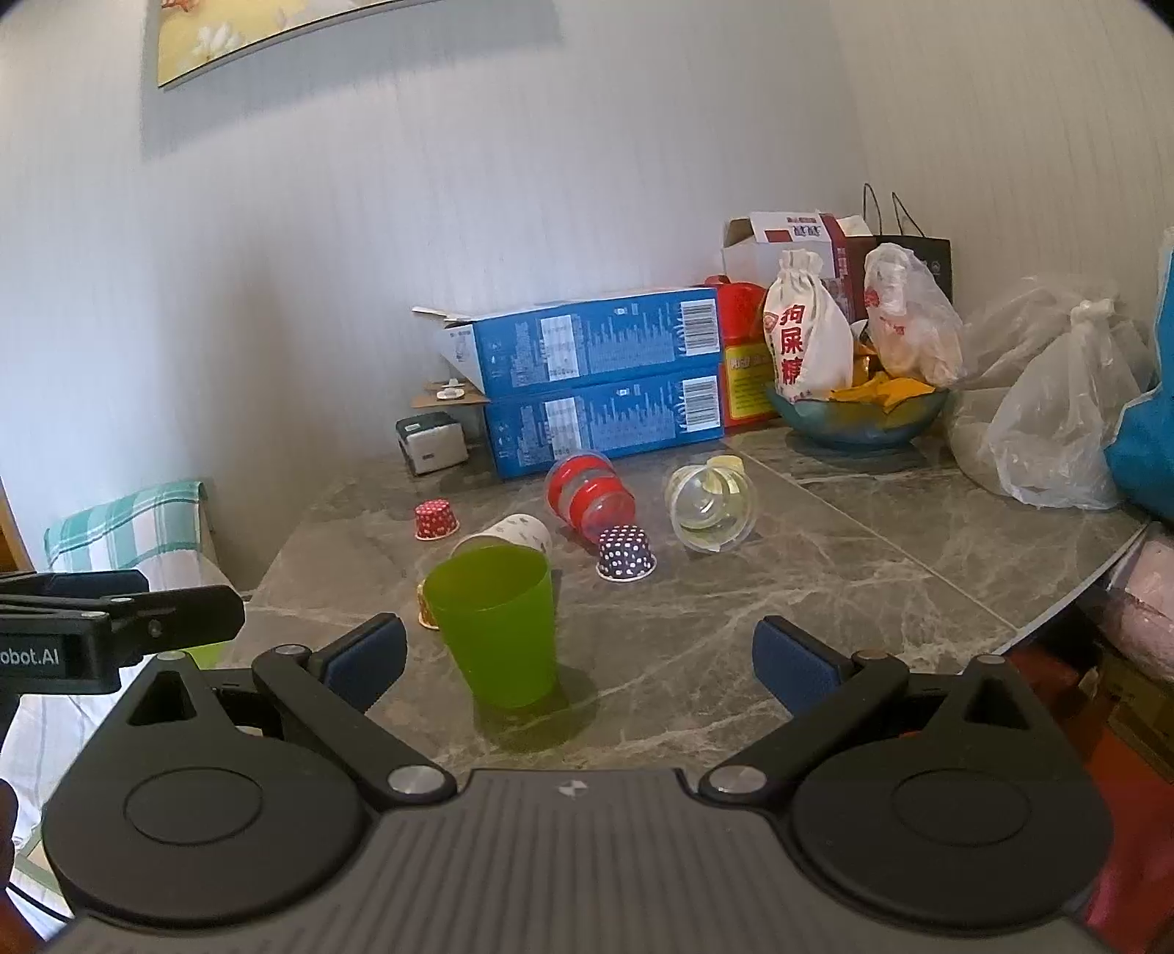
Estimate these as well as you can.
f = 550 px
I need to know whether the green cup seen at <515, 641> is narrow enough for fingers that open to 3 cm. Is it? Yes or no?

no

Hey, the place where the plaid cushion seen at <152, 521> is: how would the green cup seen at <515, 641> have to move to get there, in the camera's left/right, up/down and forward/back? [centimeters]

left 72.3 cm / up 2.4 cm / forward 46.7 cm

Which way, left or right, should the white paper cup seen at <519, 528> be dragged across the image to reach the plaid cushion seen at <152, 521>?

left

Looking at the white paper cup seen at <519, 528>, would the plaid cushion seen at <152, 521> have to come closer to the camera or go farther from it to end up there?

closer

